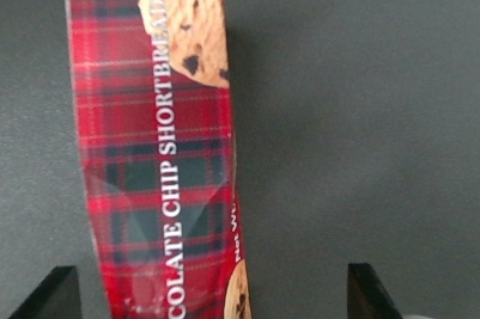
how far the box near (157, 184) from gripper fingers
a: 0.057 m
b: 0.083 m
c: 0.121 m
a

